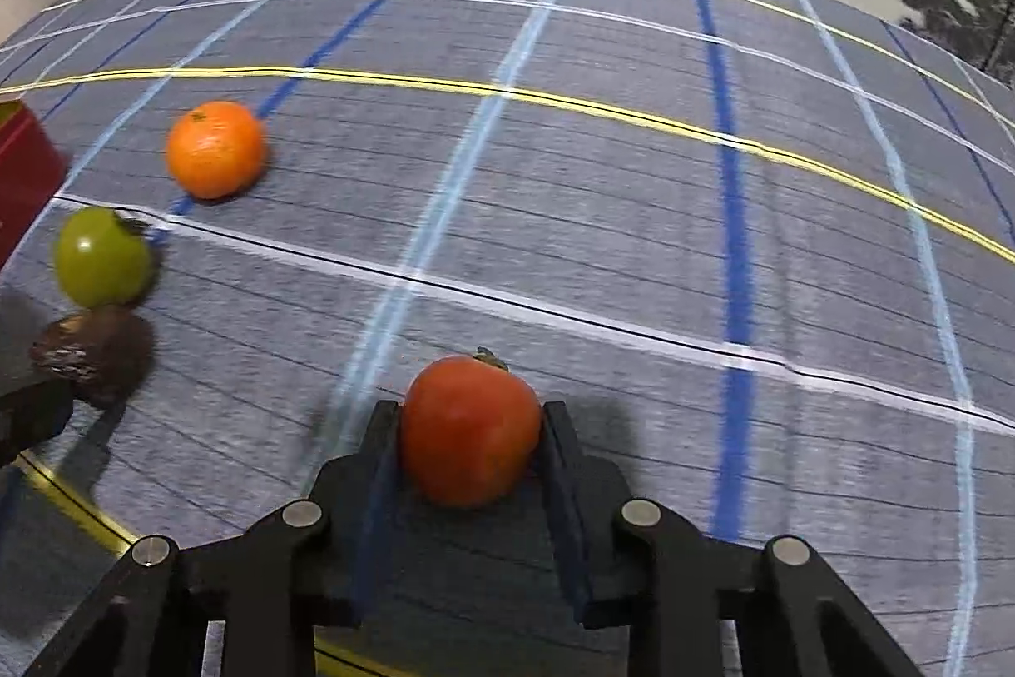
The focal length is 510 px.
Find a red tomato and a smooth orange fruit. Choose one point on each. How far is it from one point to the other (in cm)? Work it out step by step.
Red tomato: pixel (470, 421), depth ≈ 9.9 cm
Smooth orange fruit: pixel (215, 143), depth ≈ 16.5 cm
Gap across the image ≈ 12.1 cm
Depth gap = 16.5 − 9.9 = 6.6 cm
Distance = √(gap across the image² + depth gap²) = √(12.1² + 6.6²) = 13.8 cm
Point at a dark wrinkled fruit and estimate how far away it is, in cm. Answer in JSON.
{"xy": [100, 350], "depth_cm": 12.1}
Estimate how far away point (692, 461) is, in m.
0.119
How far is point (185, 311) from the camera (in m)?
0.153
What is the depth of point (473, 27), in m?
0.258
